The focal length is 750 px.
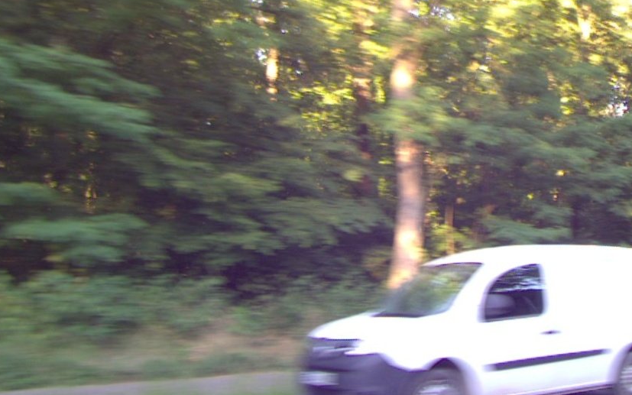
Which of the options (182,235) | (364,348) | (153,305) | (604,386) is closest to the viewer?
(364,348)

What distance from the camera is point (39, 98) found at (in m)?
11.7

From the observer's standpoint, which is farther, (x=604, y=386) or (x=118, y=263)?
(x=118, y=263)

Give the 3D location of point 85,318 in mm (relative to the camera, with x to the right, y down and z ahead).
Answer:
(-3568, 1854, 12405)

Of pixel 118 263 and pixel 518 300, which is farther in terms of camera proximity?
pixel 118 263

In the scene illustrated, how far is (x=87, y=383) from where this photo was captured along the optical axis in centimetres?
998

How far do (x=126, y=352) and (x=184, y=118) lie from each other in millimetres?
7997

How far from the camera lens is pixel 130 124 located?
12.5 metres

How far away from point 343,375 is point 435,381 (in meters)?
0.88

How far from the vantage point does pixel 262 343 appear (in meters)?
12.8

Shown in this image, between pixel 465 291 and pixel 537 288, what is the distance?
109 centimetres

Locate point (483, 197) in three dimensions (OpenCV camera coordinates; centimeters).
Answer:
(416, -1, 1827)

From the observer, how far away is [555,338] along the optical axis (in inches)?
296

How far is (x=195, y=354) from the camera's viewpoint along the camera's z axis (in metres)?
11.5

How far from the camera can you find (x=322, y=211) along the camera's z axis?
14668 mm

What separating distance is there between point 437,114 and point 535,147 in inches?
87.9

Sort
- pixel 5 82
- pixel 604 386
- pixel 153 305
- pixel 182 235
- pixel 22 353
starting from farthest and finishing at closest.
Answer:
pixel 182 235 > pixel 153 305 > pixel 5 82 > pixel 22 353 > pixel 604 386

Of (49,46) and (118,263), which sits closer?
(49,46)

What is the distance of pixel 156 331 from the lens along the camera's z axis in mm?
12324

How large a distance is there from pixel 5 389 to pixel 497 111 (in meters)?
10.6

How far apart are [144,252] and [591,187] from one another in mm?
10152

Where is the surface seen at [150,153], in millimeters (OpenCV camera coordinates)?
(-2820, -714, 13747)

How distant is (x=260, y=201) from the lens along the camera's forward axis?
565 inches
